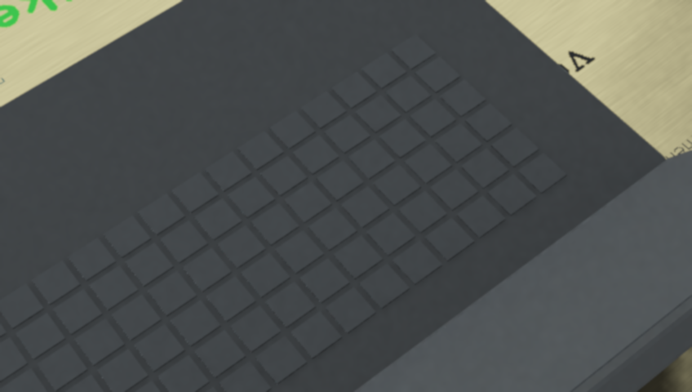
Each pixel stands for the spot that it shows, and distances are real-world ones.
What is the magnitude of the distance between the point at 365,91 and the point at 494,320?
0.566 feet

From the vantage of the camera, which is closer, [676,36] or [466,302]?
[466,302]

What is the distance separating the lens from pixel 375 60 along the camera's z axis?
597 millimetres

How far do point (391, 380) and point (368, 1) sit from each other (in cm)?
22.9

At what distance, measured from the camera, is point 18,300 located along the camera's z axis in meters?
0.532

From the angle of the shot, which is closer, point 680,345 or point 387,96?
point 680,345

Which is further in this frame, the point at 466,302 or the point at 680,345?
the point at 466,302

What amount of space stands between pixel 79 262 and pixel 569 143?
0.236 m

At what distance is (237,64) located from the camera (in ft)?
1.972

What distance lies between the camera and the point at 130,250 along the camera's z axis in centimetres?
54.4

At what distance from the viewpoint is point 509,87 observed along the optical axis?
585mm

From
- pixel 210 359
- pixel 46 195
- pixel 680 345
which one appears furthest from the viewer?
pixel 46 195

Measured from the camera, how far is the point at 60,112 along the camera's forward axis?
0.589 m

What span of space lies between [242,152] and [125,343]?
11.0 cm

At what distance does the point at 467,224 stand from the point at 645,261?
16.0cm

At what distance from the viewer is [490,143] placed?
56.8 centimetres

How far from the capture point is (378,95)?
0.586 metres

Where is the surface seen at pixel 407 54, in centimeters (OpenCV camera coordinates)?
(3.1, -7.1, 59.8)

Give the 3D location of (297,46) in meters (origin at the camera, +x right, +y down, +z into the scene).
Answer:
(-0.025, -0.076, 0.605)

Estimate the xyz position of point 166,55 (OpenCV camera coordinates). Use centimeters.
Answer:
(-9.2, -7.1, 60.6)

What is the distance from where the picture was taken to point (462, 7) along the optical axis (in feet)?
2.016

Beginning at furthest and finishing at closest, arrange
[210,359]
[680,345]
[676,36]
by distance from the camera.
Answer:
[676,36] → [210,359] → [680,345]

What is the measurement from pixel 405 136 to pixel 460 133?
27 mm
